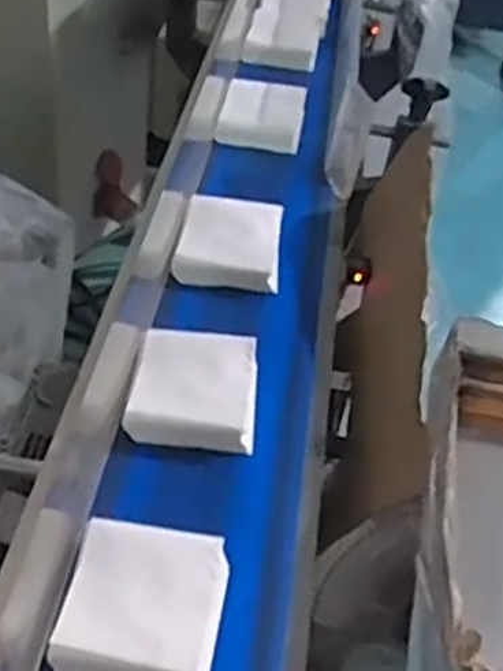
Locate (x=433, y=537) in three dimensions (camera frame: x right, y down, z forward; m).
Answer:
(0.105, 0.117, 0.514)

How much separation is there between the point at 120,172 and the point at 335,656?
1132mm

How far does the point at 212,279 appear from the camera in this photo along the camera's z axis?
778mm

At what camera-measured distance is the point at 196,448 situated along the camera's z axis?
643 mm

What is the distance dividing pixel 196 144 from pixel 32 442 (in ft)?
1.323

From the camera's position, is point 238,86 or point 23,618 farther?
point 238,86

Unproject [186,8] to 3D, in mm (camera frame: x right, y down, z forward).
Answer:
(-86, -427, 1141)

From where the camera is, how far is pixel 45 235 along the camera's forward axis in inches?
42.43

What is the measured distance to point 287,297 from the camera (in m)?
0.774

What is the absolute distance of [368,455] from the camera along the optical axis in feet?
2.298

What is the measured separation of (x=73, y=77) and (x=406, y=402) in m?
1.380

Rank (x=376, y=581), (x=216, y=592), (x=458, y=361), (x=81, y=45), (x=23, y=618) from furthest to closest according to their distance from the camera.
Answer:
(x=81, y=45)
(x=376, y=581)
(x=458, y=361)
(x=216, y=592)
(x=23, y=618)

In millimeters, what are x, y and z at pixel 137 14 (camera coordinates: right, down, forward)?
(-229, -642, 1736)

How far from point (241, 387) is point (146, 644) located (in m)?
0.224

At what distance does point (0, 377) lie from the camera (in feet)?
2.978

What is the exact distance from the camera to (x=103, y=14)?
1.730m

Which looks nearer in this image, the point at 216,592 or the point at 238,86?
the point at 216,592

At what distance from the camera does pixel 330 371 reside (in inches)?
29.40

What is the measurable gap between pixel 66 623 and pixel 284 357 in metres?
0.301

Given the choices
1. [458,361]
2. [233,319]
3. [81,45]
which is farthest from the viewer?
[81,45]

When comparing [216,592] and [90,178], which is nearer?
[216,592]

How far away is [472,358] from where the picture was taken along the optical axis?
64.0cm

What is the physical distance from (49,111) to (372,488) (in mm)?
1422
